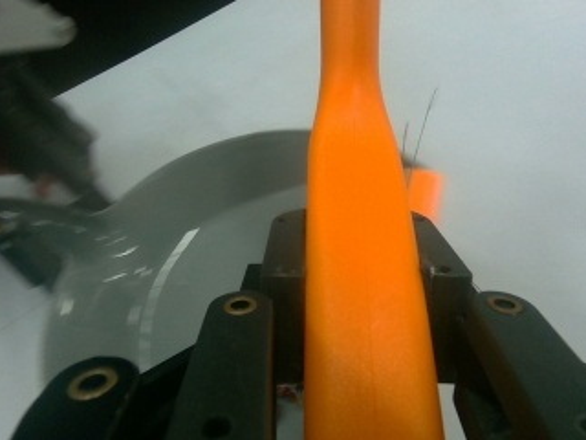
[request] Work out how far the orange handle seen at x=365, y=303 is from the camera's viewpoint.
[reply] about 7.3 centimetres
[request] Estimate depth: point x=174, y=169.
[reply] about 21.3 centimetres
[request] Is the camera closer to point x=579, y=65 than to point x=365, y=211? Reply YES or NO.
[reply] NO
